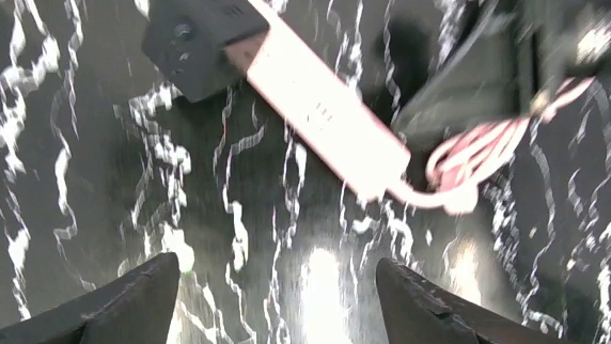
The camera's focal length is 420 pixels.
the depth at the pale pink power strip at pixel <354, 124>?
A. 12.4 inches
B. 24.5 inches
A

Which direction and how far sideways to align the fingertips with the pale pink power strip at pixel <354, 124>?
A. left: 2.1 inches
B. right: 2.1 inches
B

